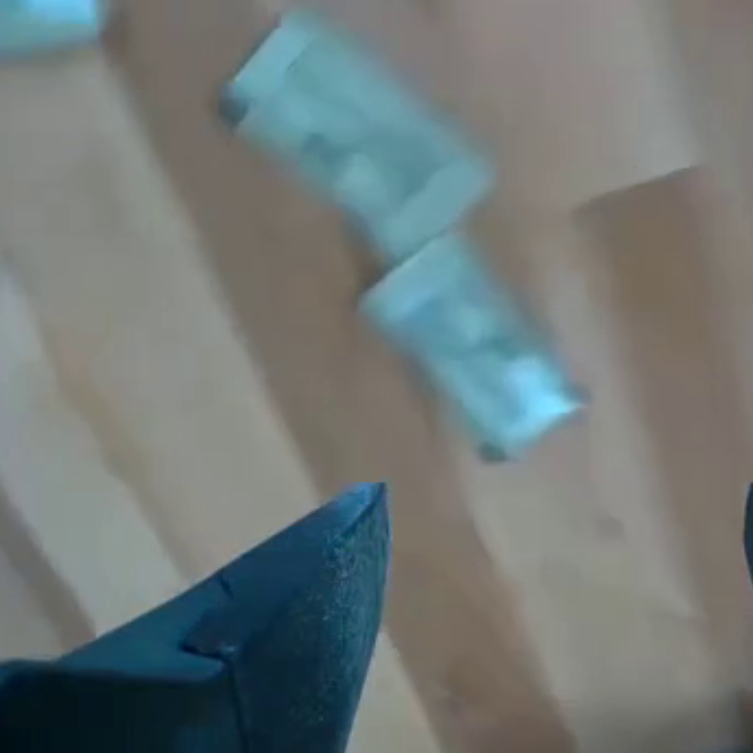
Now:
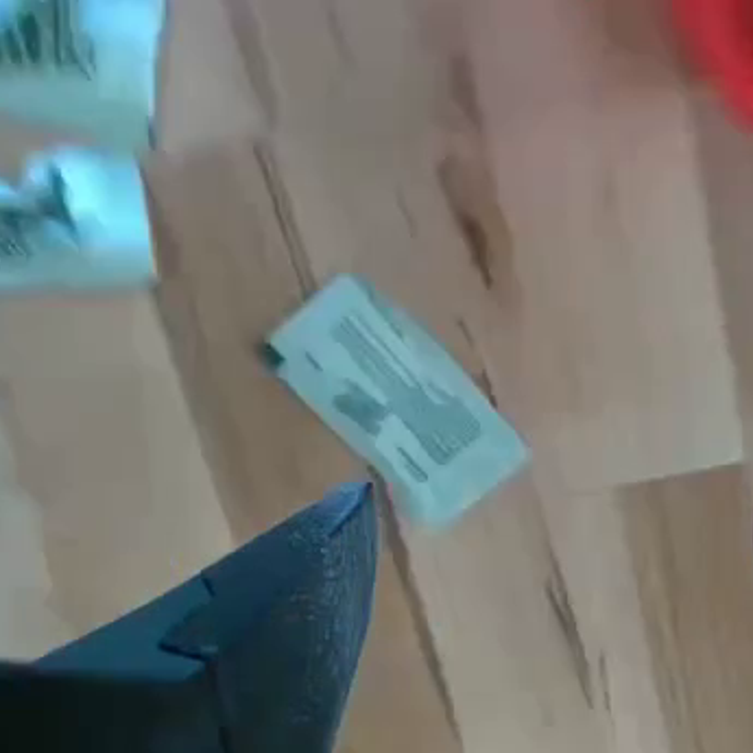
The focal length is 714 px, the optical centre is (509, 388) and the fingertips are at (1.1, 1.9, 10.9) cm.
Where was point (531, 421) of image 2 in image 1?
[490, 144]
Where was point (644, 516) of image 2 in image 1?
[605, 231]
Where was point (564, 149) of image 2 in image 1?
out of view
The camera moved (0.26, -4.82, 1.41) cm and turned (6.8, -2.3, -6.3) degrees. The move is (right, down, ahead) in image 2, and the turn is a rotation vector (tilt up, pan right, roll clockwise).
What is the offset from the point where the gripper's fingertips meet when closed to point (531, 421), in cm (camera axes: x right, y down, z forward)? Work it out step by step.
Match in image 1: (490, 144)
Lens distortion: small
Without the rotation = (490, 144) rotated by (-6.8, 2.3, 6.3) degrees = (540, 236)
Shift in y = 236 - 421 = -185 px
Pixels from centre = 236 - 388 = -152 px
Depth = (focal length * move down - pixels from centre * move ahead) / shift = (714 * (-4.82) - (-152) * 1.41) / (-185) = (-3441.48 - (-214.32)) / (-185) = -3227.16 / (-185) = 17.4 cm
Right of the camera = (x - centre x) * depth / focal length = (531 - 509) * 17.4 / 714 = 0.5 cm
Down from the camera = (y - centre y) * depth / focal length = (421 - 388) * 17.4 / 714 = 0.8 cm
Offset = (right, down, depth) - fingertips = (0.5, 0.8, 17.4) - (1.1, 1.9, 10.9) = (-0.6, -1.1, 6.5) cm
Between the fingers? no
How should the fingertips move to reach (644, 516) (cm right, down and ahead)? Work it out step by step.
Match in image 1: (605, 231)
Lens distortion: small
Without the rotation = (605, 231) rotated by (-6.8, 2.3, 6.3) degrees = (644, 330)
Shift in y = 330 - 516 = -186 px
Pixels from centre = 330 - 388 = -58 px
Depth = (focal length * move down - pixels from centre * move ahead) / shift = (714 * (-4.82) - (-58) * 1.41) / (-186) = (-3441.48 - (-81.78)) / (-186) = -3359.7 / (-186) = 18.1 cm
Right of the camera = (x - centre x) * depth / focal length = (644 - 509) * 18.1 / 714 = 3.4 cm
Down from the camera = (y - centre y) * depth / focal length = (516 - 388) * 18.1 / 714 = 3.2 cm
Offset = (right, down, depth) - fingertips = (3.4, 3.2, 18.1) - (1.1, 1.9, 10.9) = (2.3, 1.3, 7.2) cm
Between the fingers? no
